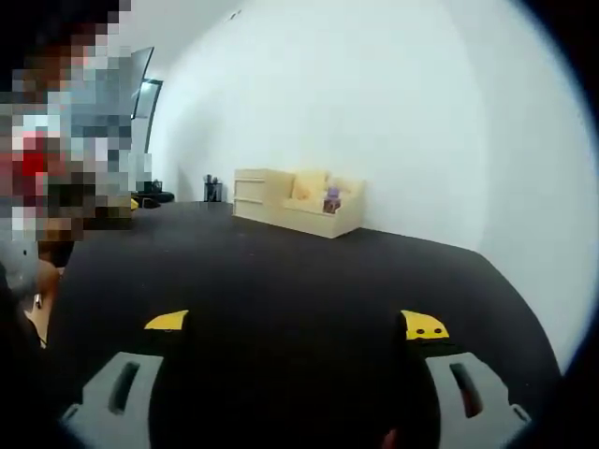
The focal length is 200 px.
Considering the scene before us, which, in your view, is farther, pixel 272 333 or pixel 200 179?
pixel 200 179

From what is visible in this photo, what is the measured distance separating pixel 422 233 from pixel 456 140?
0.975ft

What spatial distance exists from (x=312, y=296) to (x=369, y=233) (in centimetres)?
38.8

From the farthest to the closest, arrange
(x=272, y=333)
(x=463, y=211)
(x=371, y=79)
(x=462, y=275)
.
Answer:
(x=371, y=79) → (x=463, y=211) → (x=462, y=275) → (x=272, y=333)

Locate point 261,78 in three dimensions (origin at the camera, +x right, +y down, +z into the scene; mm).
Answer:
(-174, -701, 747)

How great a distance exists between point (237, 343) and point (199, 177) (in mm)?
1203

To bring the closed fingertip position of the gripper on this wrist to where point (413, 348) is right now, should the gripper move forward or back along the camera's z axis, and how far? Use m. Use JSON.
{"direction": "back", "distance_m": 0.061}

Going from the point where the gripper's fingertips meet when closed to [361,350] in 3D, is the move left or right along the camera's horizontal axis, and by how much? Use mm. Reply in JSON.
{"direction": "right", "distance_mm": 32}

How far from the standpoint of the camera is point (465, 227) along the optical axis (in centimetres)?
40.9

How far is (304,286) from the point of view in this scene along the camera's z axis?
8.04 inches

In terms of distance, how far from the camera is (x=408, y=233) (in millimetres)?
520

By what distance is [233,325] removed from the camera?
129 mm

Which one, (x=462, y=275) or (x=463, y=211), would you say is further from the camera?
(x=463, y=211)

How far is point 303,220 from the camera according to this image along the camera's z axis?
466mm

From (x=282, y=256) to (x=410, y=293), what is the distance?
186mm

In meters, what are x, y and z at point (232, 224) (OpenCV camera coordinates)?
(-0.167, -0.001, 0.489)

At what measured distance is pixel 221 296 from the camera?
16.6cm

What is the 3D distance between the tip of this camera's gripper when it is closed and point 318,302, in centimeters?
5.0

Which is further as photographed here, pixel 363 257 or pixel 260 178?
pixel 260 178

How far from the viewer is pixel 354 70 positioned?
521mm

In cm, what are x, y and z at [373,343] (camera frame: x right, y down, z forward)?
(5.5, 8.6, 11.6)

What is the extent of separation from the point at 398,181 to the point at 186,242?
0.55m

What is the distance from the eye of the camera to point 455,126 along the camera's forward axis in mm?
382

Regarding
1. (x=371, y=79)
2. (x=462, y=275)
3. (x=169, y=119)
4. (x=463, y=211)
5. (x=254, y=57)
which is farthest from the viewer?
(x=169, y=119)

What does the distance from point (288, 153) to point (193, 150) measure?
0.82m

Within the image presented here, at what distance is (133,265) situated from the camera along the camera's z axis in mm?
182

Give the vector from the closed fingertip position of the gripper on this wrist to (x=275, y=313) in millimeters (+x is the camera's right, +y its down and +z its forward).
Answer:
(-30, 18, 23)
